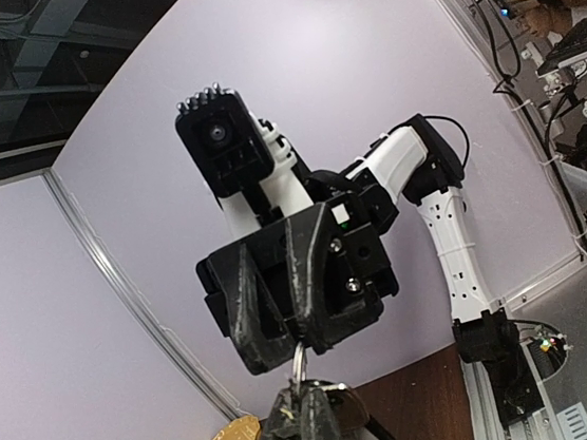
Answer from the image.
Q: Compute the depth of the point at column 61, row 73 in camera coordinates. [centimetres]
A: 238.4 cm
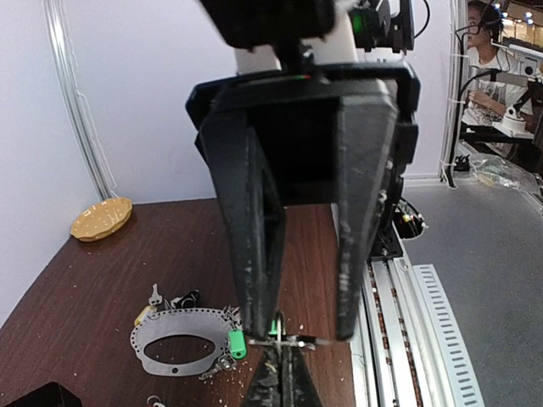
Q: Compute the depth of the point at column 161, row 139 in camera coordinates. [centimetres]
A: 71.1 cm
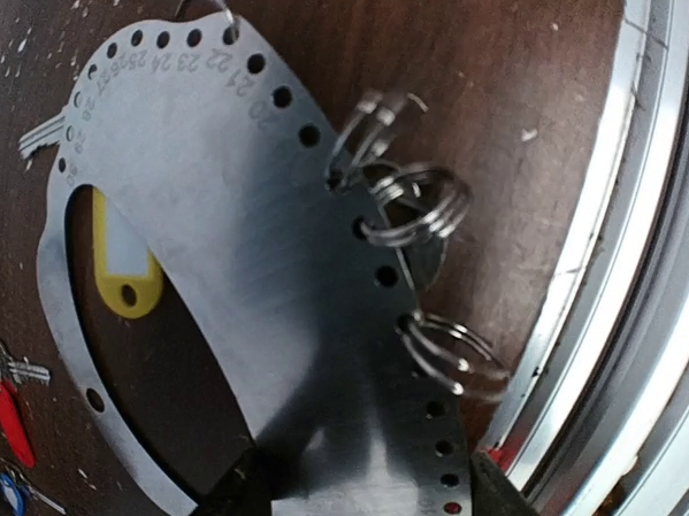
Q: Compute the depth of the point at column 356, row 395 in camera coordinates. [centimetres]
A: 8.0 cm
